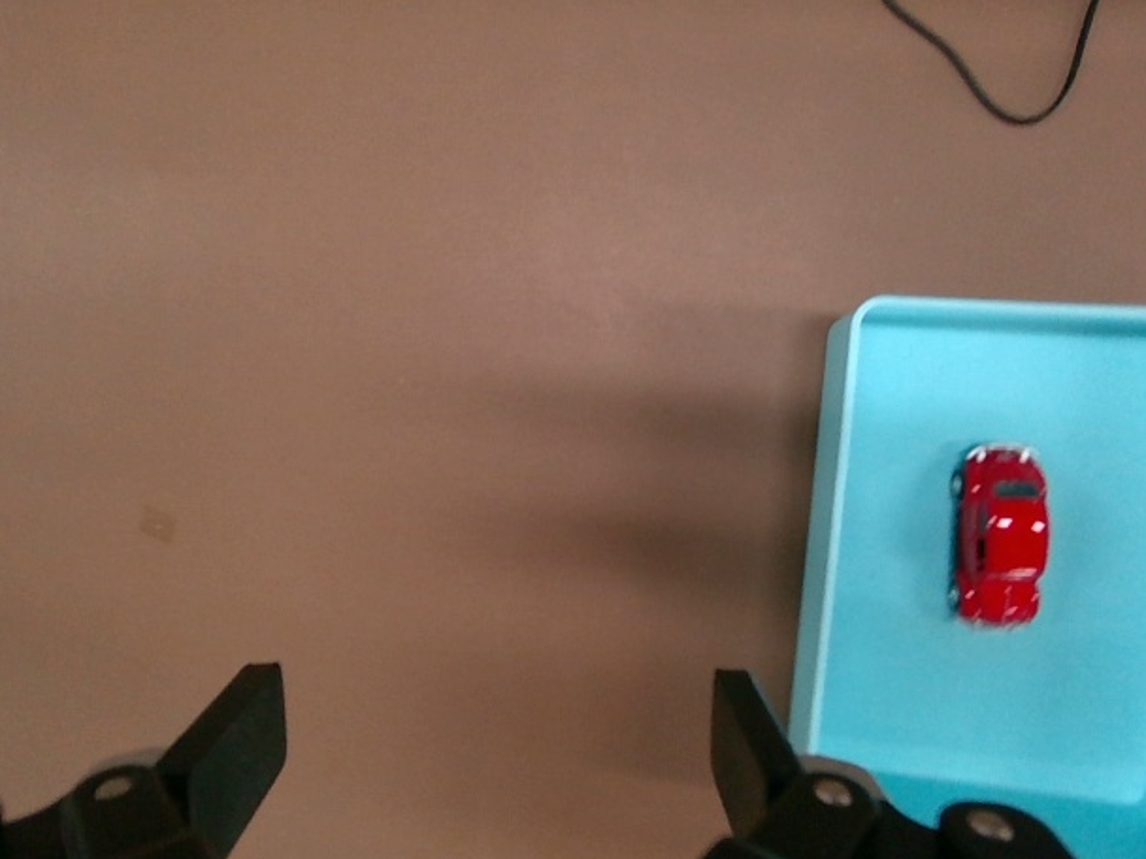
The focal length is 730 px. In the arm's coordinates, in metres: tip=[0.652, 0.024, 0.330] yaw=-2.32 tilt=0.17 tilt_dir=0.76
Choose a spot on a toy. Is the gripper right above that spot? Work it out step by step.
Toy: at (1003, 537)
Going straight down, the gripper lands at: (616, 460)
Offset right in the image ≈ 0.227 m
Offset up in the image ≈ -0.037 m
Image right, in the arm's axes = (cos(yaw), sin(yaw)) = (cos(-2.32), sin(-2.32)) = (-0.681, -0.732)
Image up, in the arm's axes = (-sin(yaw), cos(yaw)) = (0.732, -0.681)
Move = offset right * image right + offset up * image up = 0.227 * (-0.681, -0.732) + (-0.037) * (0.732, -0.681) = (-0.182, -0.141) m
New position = tip + move = (0.652, 0.024) + (-0.182, -0.141) = (0.470, -0.117) m
Length of the move = sqrt((-0.182)^2 + (-0.141)^2) = 0.230 m
Lined up (within 0.02 m)? 0.230 >= 0.02, so no
